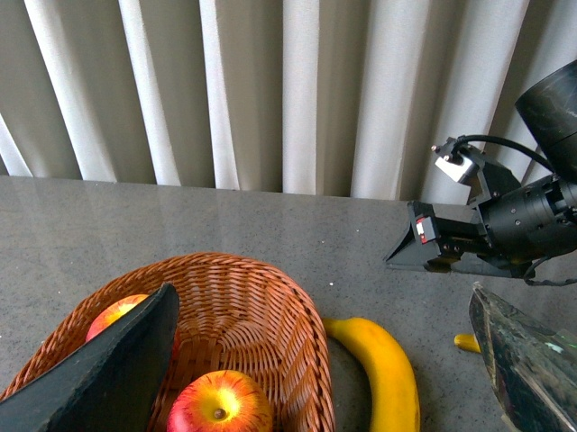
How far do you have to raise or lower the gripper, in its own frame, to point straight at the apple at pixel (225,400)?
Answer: Down by 16.1 cm
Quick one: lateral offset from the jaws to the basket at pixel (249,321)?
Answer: Left by 5.0 cm
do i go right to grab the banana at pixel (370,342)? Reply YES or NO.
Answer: YES
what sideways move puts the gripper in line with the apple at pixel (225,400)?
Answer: Left by 5.2 cm
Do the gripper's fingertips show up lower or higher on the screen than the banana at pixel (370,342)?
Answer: Higher
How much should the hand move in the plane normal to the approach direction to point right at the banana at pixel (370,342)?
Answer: Right by 7.1 cm; down by 20.6 cm
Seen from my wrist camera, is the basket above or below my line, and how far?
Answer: Down by 22.0 cm
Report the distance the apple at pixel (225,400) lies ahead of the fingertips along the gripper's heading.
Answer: 7.4 cm
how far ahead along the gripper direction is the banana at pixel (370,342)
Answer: 16.5 cm
